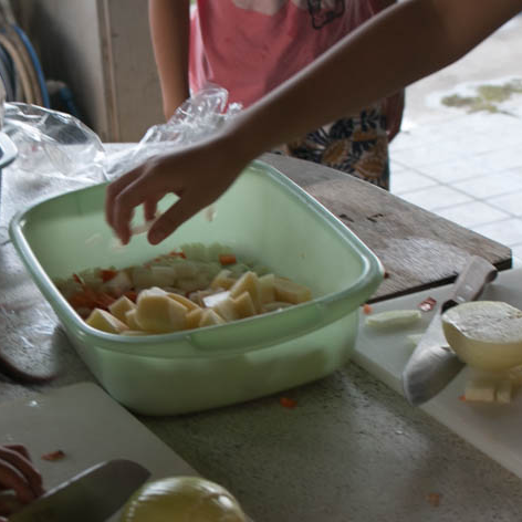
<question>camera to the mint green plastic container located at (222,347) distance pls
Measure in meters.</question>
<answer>1.410 meters</answer>
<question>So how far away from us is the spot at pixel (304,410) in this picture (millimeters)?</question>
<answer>1465 millimeters</answer>
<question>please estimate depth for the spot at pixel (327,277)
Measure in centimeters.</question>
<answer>159.6 centimeters</answer>
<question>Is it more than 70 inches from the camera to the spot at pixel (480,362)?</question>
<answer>no</answer>
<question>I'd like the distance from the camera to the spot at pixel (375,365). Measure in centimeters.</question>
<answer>150.4 centimeters</answer>
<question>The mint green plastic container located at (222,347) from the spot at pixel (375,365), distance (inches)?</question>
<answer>6.7 inches</answer>
